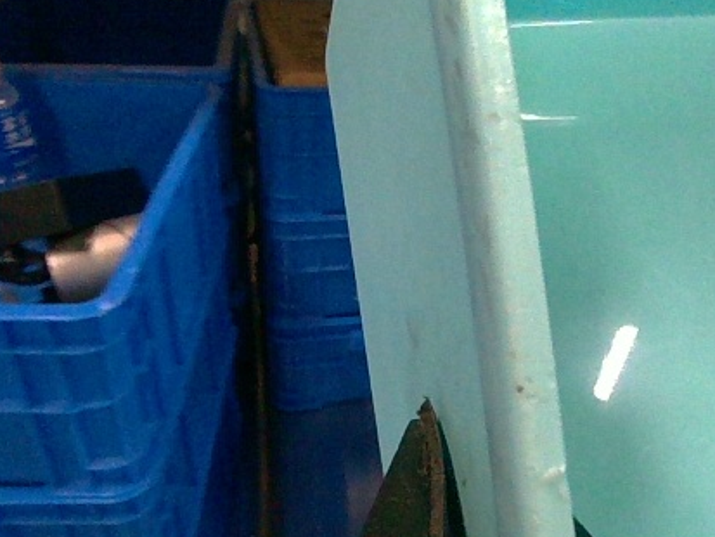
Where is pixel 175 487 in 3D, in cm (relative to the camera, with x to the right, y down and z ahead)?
(-16.0, 19.4, 61.5)

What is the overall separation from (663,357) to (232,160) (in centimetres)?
72.8

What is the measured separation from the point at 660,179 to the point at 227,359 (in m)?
0.747

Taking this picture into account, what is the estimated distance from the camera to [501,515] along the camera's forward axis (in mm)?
66

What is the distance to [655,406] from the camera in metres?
0.155

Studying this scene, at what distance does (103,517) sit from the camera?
1.628ft

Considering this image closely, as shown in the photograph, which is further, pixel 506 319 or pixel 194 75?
pixel 194 75

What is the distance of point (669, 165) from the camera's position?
16.9cm

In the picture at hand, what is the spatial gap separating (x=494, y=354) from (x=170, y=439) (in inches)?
22.60

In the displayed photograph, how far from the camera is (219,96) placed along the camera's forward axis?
760 millimetres

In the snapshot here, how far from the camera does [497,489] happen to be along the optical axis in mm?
65

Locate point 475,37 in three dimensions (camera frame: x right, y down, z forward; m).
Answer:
(0.010, -0.019, 0.059)

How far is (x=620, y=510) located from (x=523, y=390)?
0.105 m

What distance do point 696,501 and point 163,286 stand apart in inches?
18.00

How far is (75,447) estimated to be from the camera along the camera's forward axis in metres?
0.466

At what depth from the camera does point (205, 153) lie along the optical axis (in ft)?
2.235

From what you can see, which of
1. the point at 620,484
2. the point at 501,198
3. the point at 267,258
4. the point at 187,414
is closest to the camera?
the point at 501,198

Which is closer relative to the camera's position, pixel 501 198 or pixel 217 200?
pixel 501 198

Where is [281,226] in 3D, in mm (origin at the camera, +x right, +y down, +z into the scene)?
(-89, -49, 834)

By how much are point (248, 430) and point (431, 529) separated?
0.941m

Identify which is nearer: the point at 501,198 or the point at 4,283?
the point at 501,198

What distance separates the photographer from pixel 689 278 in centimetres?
16.4

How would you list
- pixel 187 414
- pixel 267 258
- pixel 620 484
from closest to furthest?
pixel 620 484 < pixel 187 414 < pixel 267 258
